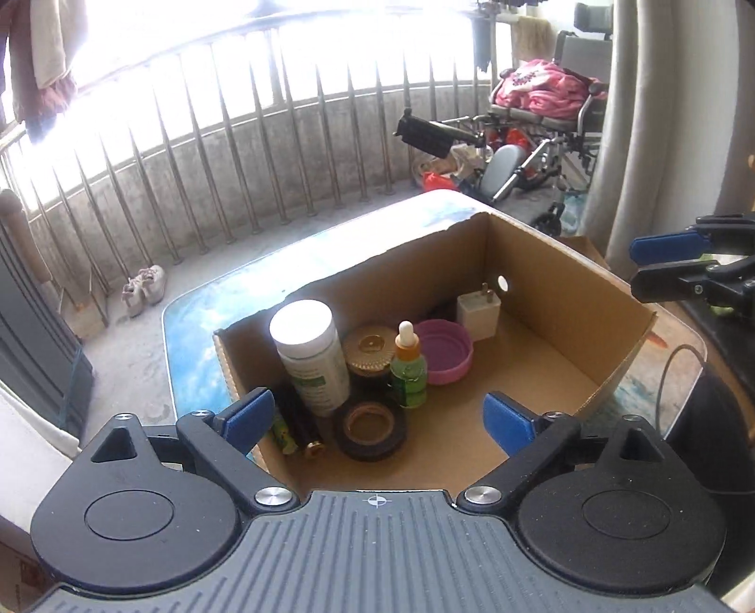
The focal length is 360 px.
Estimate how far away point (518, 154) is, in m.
0.994
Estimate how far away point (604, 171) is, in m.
0.941
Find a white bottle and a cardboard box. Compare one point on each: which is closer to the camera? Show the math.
White bottle: pixel (309, 353), depth ~ 26.1 cm
Cardboard box: pixel (557, 254), depth ~ 30.1 cm
Depths: 26.1 < 30.1
Answer: white bottle
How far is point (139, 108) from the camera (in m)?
1.125
